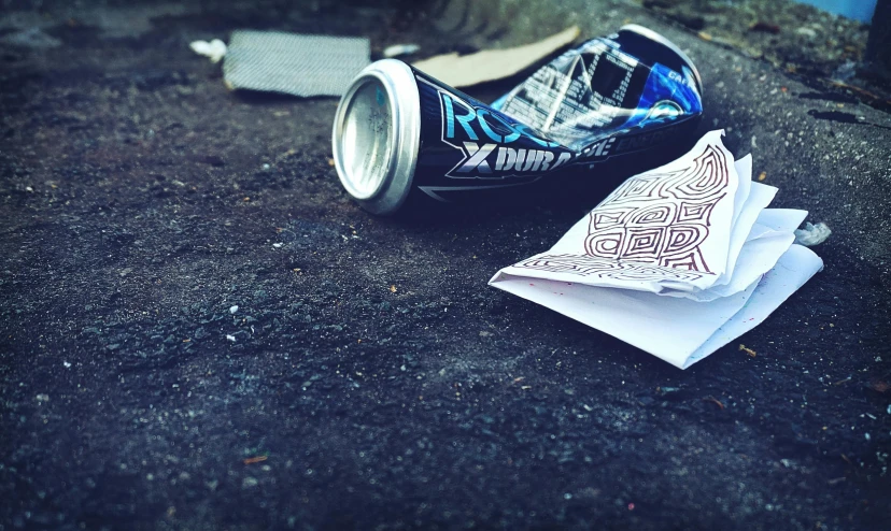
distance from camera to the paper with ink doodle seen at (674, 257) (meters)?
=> 0.286 m
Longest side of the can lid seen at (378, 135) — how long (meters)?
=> 0.055 m
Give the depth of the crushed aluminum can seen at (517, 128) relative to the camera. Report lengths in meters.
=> 0.321 m
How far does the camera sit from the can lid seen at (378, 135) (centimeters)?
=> 33.0 cm
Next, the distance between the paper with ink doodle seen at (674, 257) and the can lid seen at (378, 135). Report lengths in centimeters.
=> 11.5 cm
